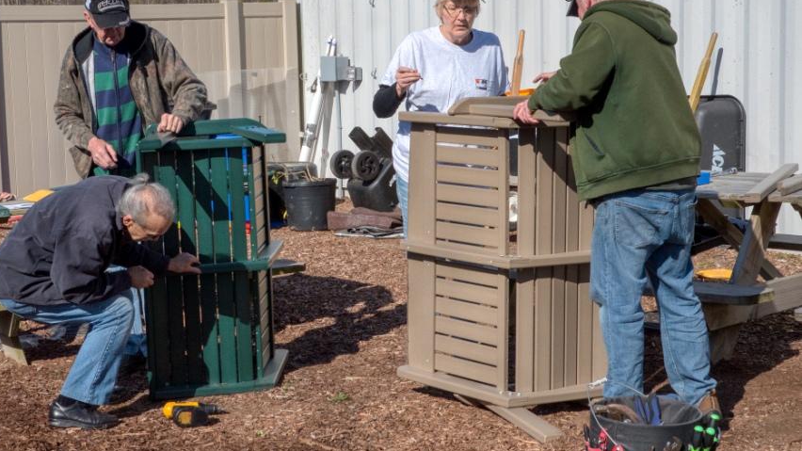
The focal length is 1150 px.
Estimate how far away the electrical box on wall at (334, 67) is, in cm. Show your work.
Edge pixels: (319, 67), (350, 67)
True span ~ 33.7 cm
Span in the image = 350 - 319 = 31 px
Distance from the camera = focal length * true span / span in the image = 1150 * 33.7 / 31 = 1250.2 cm
